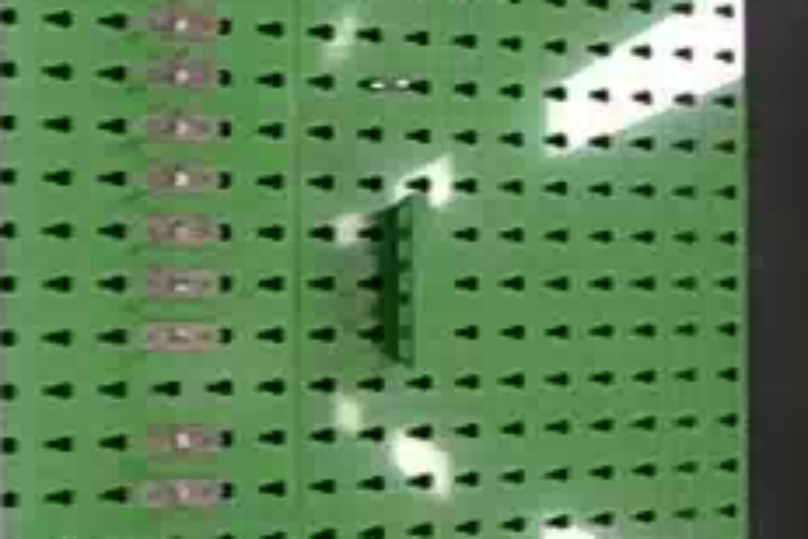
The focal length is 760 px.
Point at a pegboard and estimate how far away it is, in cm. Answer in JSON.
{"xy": [372, 159], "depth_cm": 75.3}
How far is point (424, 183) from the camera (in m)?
0.766
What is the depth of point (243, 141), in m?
0.732
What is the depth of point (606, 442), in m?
0.794
